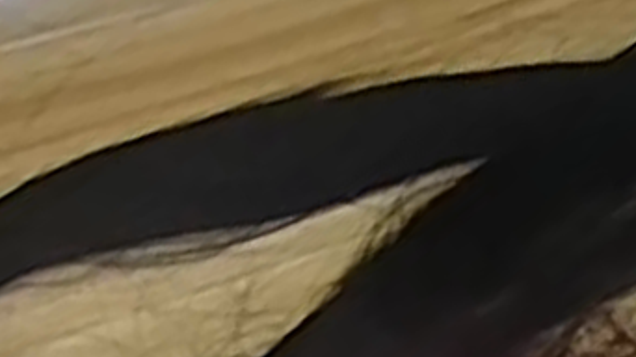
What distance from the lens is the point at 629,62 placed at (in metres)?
0.436

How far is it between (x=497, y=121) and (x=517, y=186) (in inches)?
1.04

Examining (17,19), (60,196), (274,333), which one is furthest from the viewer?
(17,19)

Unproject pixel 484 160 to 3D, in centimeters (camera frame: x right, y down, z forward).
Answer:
(4.8, -0.5, 40.6)

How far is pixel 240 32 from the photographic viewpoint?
46.7cm

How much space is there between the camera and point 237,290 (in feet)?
1.246

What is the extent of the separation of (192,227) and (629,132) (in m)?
0.132

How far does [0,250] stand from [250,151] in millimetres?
78

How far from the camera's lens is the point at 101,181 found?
0.415 metres

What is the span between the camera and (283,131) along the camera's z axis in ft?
1.395

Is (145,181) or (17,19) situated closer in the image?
(145,181)

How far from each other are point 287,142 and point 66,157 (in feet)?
0.219

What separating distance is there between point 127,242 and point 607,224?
0.136 metres

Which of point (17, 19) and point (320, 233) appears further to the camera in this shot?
point (17, 19)

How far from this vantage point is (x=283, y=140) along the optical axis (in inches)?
16.57

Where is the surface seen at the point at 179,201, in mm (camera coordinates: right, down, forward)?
(-40, 7, 407)

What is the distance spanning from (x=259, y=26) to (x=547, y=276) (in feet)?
0.477

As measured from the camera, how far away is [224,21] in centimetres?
47.1

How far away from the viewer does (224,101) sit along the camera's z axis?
437 millimetres

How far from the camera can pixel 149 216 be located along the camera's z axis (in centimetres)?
40.4

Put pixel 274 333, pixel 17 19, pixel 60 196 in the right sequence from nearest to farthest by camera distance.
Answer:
pixel 274 333 < pixel 60 196 < pixel 17 19

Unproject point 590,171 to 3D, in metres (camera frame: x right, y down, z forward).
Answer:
(0.079, -0.002, 0.404)
